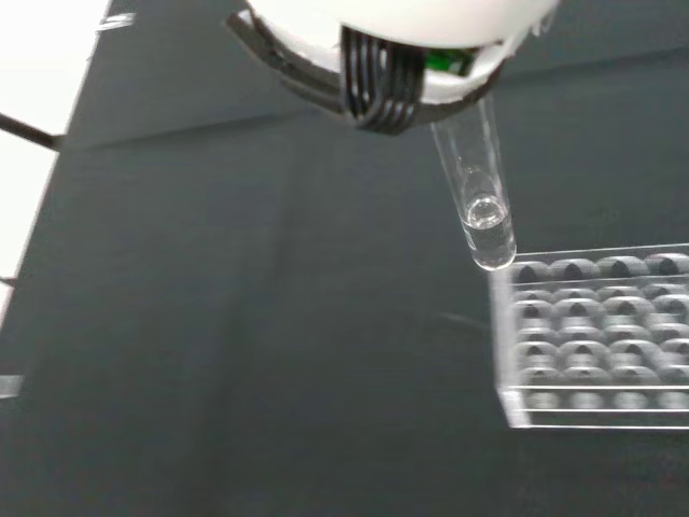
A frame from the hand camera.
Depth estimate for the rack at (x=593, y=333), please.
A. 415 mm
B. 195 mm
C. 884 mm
A. 415 mm

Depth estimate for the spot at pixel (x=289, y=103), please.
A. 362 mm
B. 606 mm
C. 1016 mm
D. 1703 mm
B. 606 mm

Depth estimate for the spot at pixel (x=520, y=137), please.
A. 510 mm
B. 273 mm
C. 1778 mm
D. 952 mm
A. 510 mm

